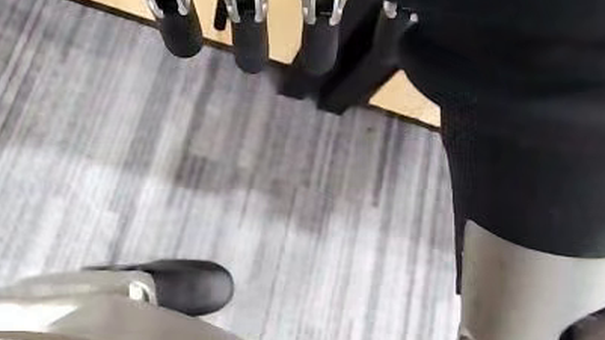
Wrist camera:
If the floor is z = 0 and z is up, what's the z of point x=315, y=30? 19.9 in
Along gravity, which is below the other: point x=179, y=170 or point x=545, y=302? Point x=179, y=170
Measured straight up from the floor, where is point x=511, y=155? 23.2 in
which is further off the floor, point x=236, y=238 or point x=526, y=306 Point x=526, y=306
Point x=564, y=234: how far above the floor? 23.0 in
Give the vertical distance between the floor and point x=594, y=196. 23.3 in
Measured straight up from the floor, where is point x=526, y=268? 22.7 in
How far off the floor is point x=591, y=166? 23.4 in
